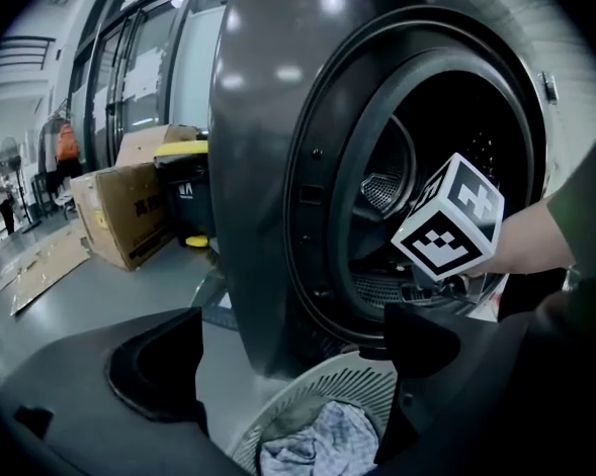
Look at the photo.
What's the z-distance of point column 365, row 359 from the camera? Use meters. 0.187 m
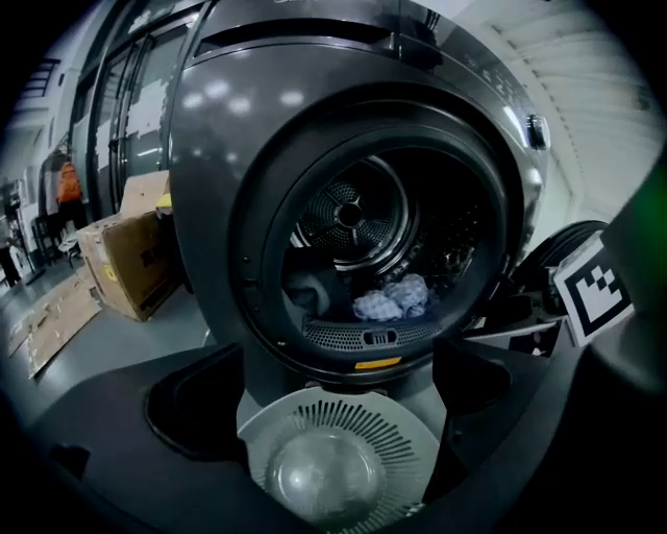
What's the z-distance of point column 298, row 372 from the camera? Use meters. 0.248 m
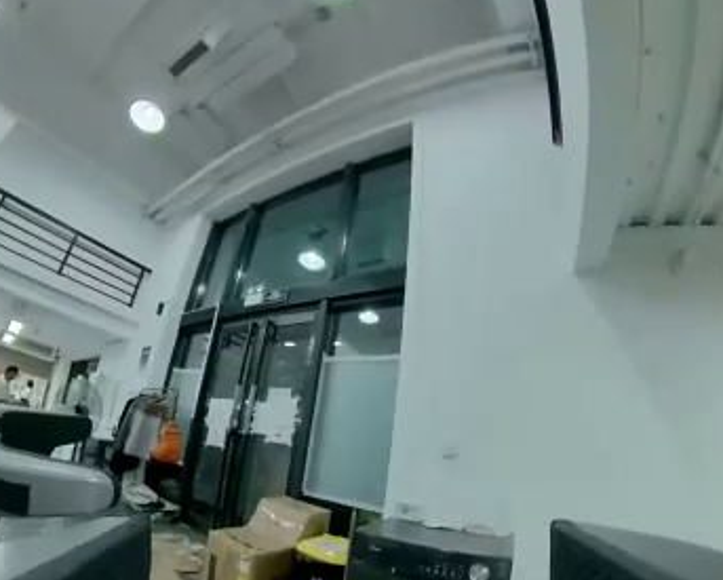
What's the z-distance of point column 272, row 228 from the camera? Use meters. 4.454 m
